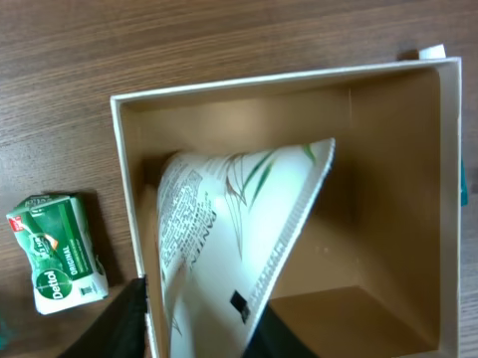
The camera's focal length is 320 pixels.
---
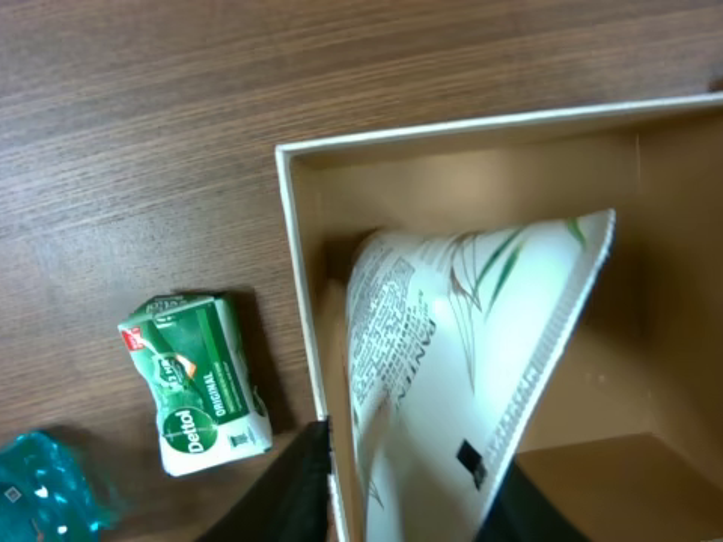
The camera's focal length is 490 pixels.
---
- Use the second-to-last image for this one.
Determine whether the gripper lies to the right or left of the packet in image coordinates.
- right
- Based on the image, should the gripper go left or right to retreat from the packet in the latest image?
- right
